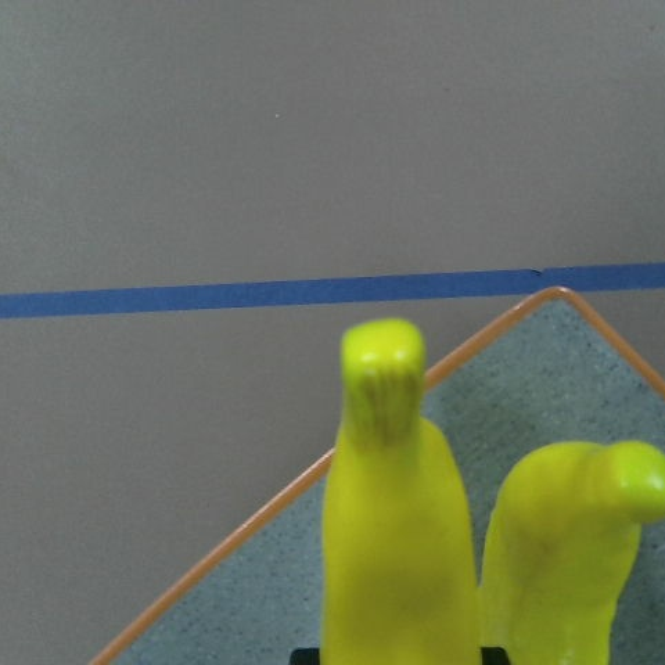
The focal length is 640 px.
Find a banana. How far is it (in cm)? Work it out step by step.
Pixel: (398, 546)
Opposite edges: (326, 491), (463, 491)
Apparent span = 463 - 326 = 137 px
Physical span ≈ 3.2 cm
Distance = focal length · physical span / apparent span = 640 · 3.2 / 137 = 14.9 cm
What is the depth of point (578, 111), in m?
0.26
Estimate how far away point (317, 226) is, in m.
0.26
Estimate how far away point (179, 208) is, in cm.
26.4
